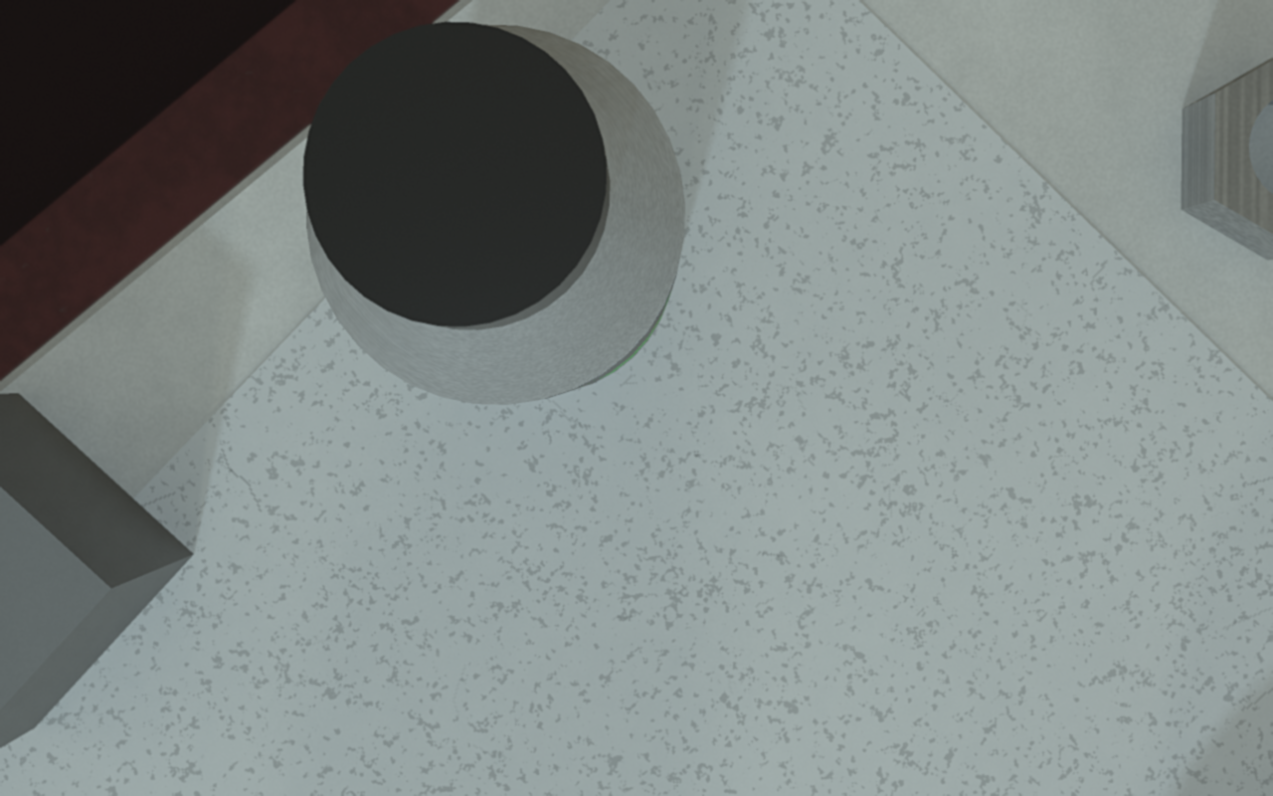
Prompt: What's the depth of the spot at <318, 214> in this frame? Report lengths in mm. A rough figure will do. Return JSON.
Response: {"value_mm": 151}

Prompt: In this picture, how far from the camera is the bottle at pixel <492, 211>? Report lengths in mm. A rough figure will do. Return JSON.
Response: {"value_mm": 151}

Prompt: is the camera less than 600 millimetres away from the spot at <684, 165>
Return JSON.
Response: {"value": true}

